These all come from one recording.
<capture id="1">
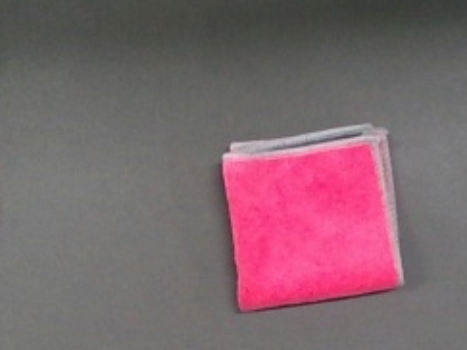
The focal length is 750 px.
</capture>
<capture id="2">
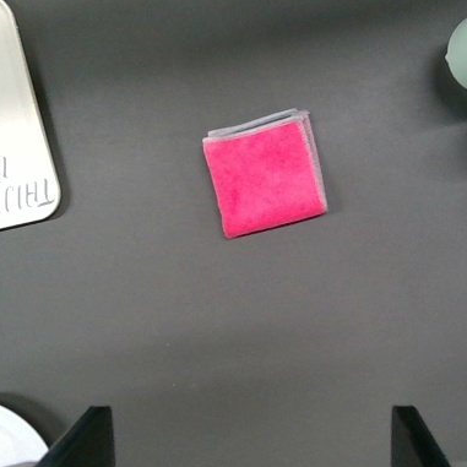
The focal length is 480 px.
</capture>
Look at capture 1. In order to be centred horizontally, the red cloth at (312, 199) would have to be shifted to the left.
